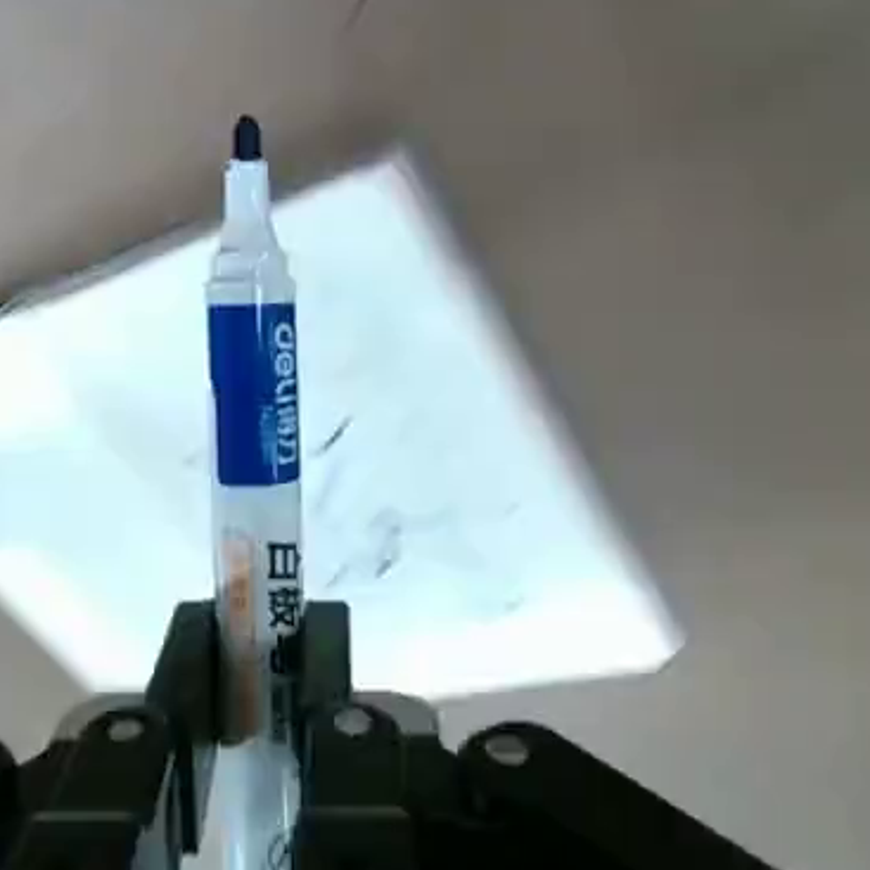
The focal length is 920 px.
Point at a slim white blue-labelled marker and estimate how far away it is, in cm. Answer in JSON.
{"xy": [250, 295], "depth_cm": 12.7}
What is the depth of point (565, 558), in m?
0.29
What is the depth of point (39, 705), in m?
0.51
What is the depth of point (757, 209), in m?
0.21
